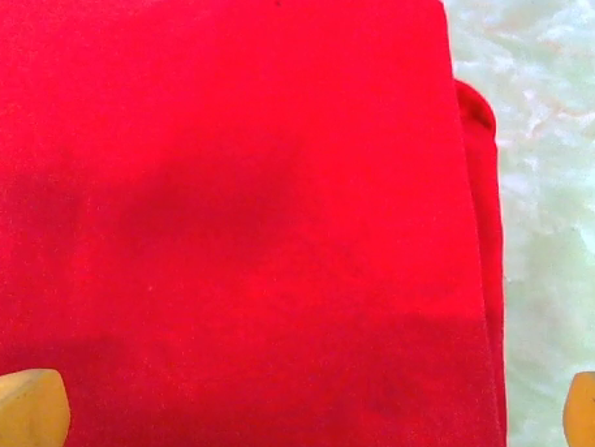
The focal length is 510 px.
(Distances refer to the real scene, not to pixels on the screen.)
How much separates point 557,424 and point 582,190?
110 millimetres

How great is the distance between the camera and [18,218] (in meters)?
0.149

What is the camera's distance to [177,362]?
128 mm

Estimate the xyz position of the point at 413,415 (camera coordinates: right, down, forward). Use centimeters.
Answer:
(2.8, 4.5, 12.2)

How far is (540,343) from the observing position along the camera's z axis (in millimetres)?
185

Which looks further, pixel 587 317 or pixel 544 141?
pixel 544 141

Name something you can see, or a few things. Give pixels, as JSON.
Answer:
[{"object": "t-shirts", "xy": [180, 232]}]

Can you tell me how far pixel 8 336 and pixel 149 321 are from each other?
0.035 metres

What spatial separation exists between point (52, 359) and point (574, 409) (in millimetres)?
116

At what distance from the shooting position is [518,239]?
21.4cm

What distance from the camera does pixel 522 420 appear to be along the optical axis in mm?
169

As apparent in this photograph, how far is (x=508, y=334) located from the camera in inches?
7.40

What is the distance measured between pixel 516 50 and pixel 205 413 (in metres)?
0.275

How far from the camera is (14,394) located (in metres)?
0.081

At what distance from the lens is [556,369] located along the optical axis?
7.07 inches

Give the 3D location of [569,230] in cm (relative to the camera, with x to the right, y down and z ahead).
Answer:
(11.7, 0.3, 21.6)

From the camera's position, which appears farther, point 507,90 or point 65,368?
point 507,90

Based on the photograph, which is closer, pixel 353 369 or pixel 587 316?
pixel 353 369
